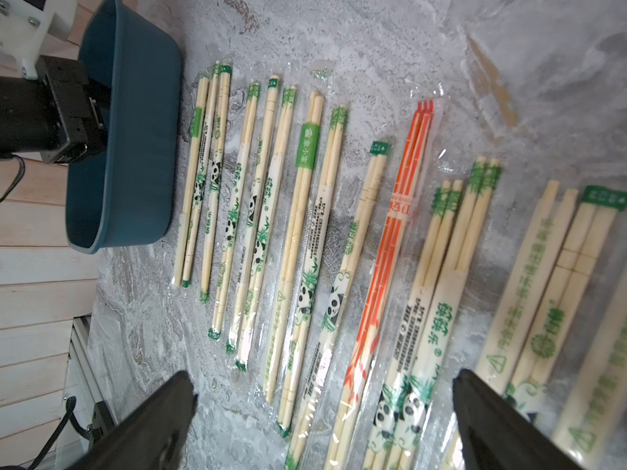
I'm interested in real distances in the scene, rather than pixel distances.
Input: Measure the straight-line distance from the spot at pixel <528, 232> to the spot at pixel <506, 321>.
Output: 3.5cm
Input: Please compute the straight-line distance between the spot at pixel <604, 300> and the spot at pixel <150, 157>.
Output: 34.2cm
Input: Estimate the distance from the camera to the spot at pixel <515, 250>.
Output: 11.3cm
